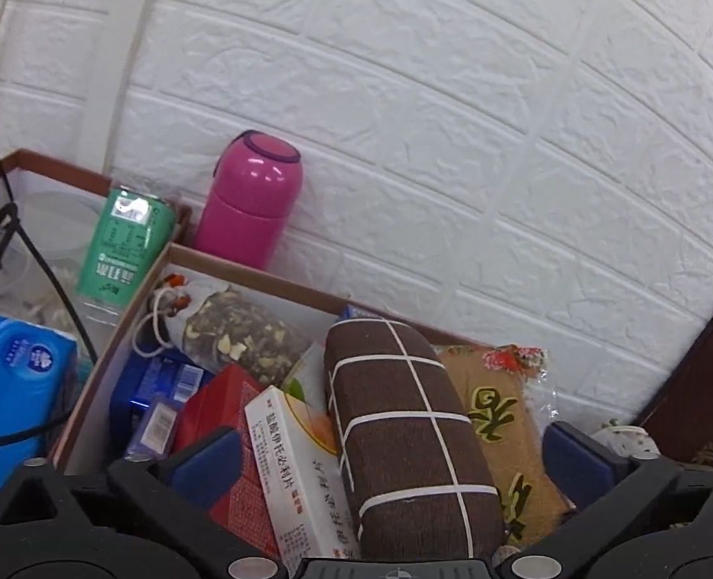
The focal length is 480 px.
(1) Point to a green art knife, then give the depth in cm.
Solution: There isn't a green art knife in this view.
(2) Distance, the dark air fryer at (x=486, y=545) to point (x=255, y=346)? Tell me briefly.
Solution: I don't see any dark air fryer in this image.
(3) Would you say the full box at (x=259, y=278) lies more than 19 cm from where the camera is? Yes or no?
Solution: Yes
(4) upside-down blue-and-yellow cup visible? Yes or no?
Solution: No
